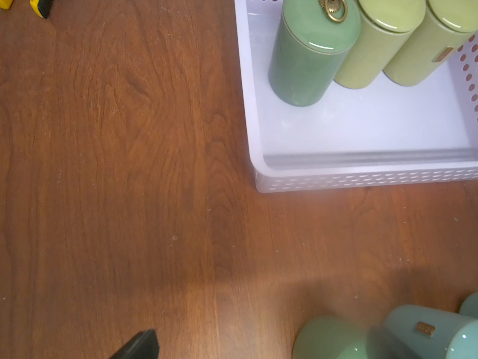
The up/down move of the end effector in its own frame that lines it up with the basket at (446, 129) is 3.4 cm up.
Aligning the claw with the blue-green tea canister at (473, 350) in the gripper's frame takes 16.3 cm to the right and 8.6 cm down.
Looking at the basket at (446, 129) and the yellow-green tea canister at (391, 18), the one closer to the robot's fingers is the yellow-green tea canister.
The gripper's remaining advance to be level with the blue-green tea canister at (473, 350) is 4.8 cm.
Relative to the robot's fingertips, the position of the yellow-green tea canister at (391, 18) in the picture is higher.
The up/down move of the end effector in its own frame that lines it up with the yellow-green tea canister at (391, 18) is 14.3 cm up.
